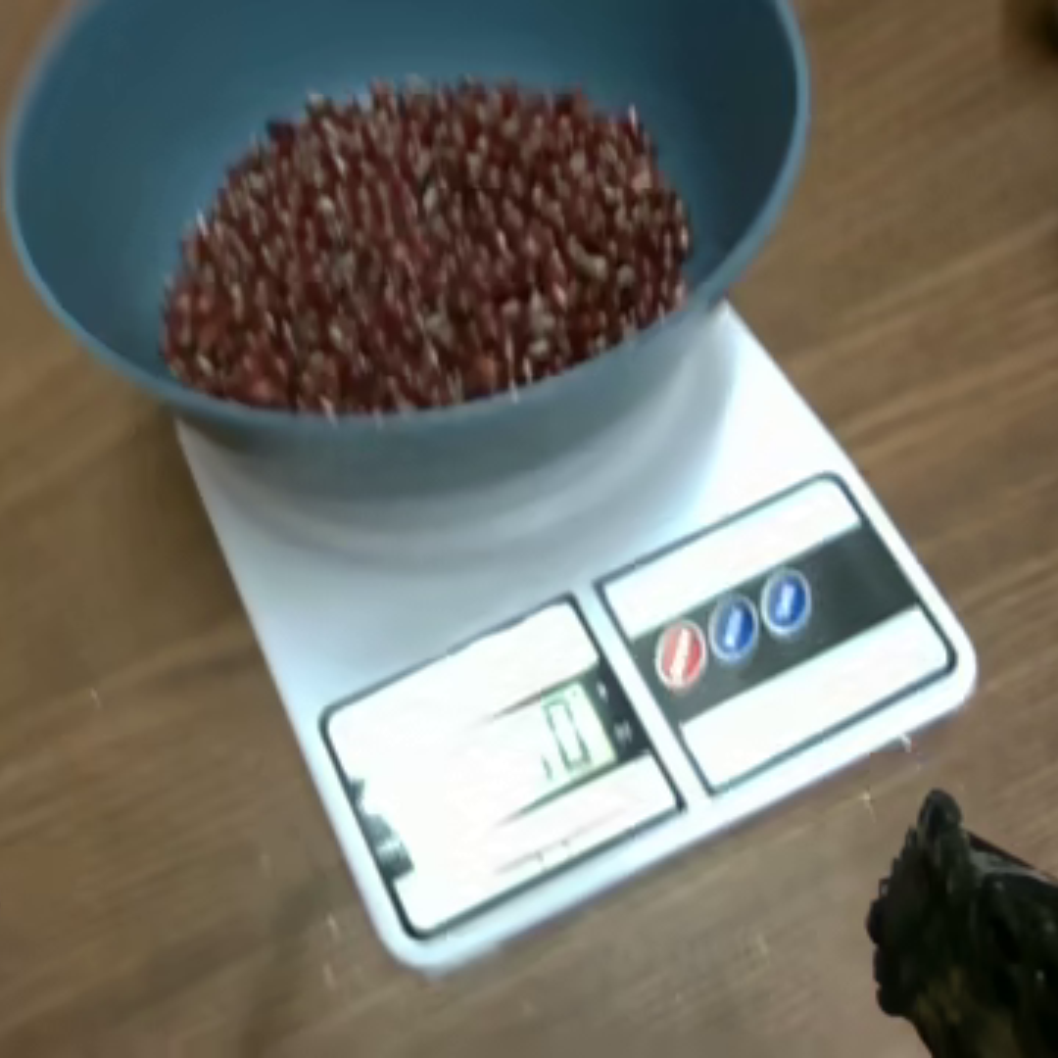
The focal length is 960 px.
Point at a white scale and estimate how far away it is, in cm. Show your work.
Position in the image: (601, 645)
Endpoints: (290, 711), (856, 472)
Apparent span = √((856 - 290)² + (711 - 472)²) = 614 px
Actual span ≈ 15.1 cm
Depth = focal length · actual span / apparent span = 960 · 15.1 / 614 = 23.6 cm
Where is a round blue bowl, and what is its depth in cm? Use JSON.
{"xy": [163, 77], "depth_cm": 24.0}
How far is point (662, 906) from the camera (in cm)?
21.7
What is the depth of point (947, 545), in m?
0.249
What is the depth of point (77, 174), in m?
0.223
